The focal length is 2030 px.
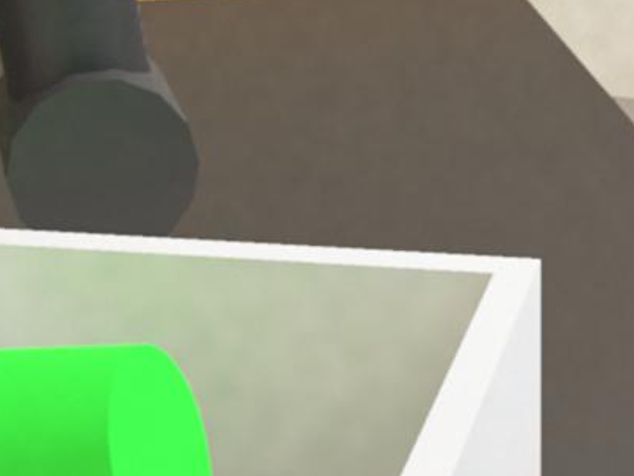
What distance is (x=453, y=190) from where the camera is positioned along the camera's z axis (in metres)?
1.149

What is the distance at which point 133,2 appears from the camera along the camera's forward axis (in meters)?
0.671

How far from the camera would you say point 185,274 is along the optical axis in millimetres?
610

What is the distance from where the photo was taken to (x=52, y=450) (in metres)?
0.496

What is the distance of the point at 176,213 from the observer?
674mm

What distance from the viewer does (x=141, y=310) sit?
619 millimetres
